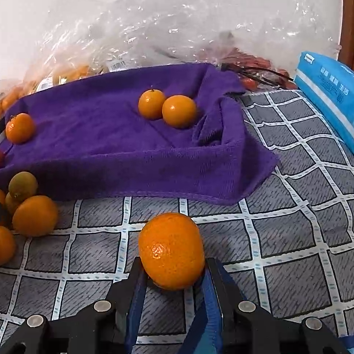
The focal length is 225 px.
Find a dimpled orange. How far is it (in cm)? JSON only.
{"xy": [171, 251], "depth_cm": 9.7}
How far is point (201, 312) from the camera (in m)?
0.11
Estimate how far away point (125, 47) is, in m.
0.27
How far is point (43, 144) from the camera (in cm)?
23.1
